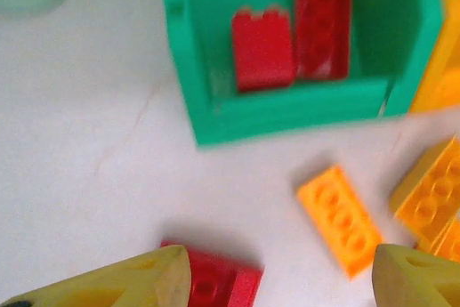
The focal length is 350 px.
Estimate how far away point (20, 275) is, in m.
0.196
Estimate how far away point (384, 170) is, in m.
0.230
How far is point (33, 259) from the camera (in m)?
0.198
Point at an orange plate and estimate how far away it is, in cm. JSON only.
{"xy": [339, 220], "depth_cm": 21.5}
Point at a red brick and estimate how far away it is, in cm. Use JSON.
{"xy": [213, 285], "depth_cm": 19.1}
